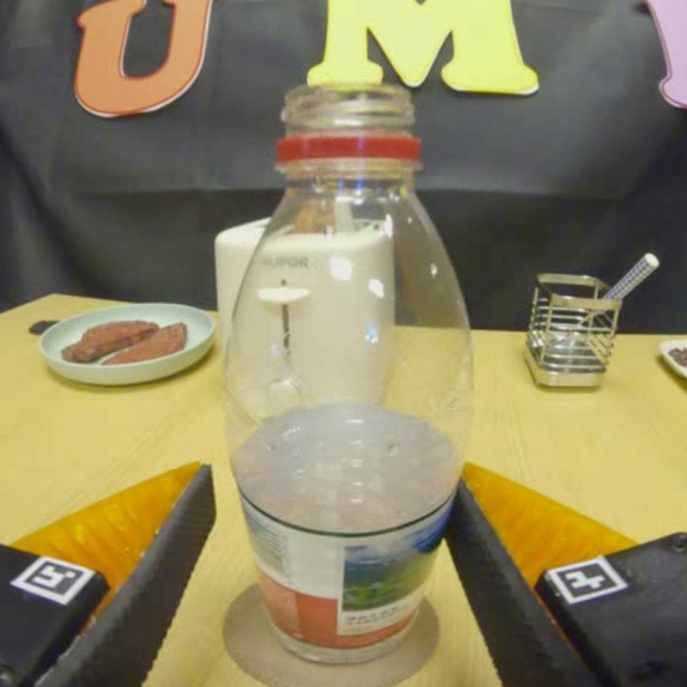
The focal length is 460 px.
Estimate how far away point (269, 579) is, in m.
0.11
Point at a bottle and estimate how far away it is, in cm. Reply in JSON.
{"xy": [345, 349], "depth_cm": 9.4}
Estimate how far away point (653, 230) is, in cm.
55.4
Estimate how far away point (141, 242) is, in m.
0.74
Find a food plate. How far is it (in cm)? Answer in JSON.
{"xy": [164, 314], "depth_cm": 57.8}
